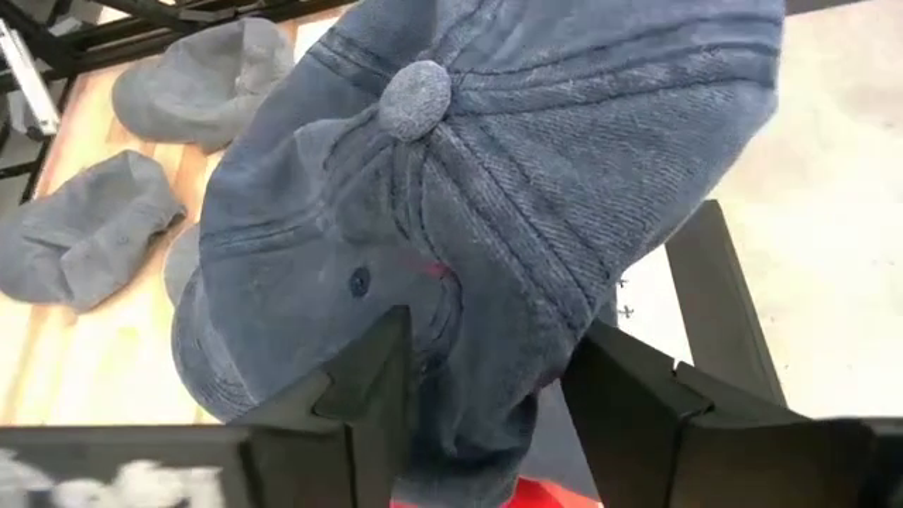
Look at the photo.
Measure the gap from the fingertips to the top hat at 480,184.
Roughly 3.9 centimetres
